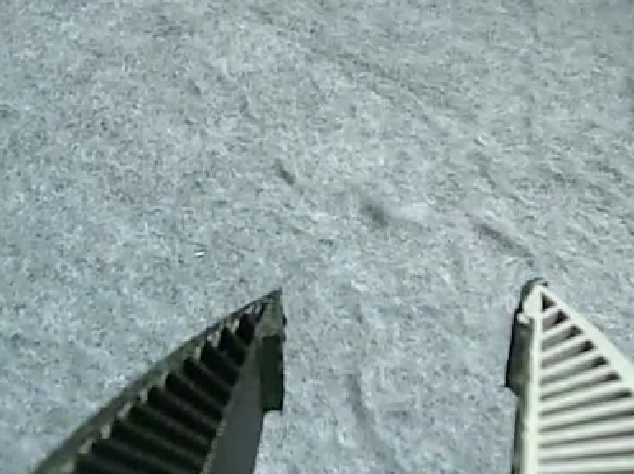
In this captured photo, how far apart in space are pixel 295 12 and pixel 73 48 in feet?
0.24

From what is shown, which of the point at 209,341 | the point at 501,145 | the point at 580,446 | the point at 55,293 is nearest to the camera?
the point at 580,446

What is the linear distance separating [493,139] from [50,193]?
0.429 ft

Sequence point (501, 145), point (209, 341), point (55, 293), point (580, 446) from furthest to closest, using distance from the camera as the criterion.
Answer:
point (501, 145), point (55, 293), point (209, 341), point (580, 446)

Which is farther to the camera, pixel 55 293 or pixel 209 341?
pixel 55 293

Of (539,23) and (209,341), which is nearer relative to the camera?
(209,341)

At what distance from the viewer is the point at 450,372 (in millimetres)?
194

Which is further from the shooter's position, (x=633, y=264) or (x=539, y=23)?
(x=539, y=23)

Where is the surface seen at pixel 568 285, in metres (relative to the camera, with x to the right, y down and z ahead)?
(0.069, 0.013, 0.204)

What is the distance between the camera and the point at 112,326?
19.8cm

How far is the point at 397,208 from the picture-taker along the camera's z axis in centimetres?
21.3

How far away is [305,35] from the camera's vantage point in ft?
0.78

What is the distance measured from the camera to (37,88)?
0.23m

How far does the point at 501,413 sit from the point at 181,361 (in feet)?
0.35

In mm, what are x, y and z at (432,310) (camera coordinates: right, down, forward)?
(31, 20, 200)

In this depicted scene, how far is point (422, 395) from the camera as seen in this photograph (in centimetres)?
19.1

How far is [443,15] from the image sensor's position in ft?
0.80

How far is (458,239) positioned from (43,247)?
115 millimetres

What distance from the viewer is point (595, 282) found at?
20.5cm

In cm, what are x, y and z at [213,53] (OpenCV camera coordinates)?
(-3.3, -5.8, 23.4)

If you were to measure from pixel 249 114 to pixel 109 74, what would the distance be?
4.6 centimetres

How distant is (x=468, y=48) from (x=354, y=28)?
3.7cm

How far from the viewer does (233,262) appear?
0.20 m
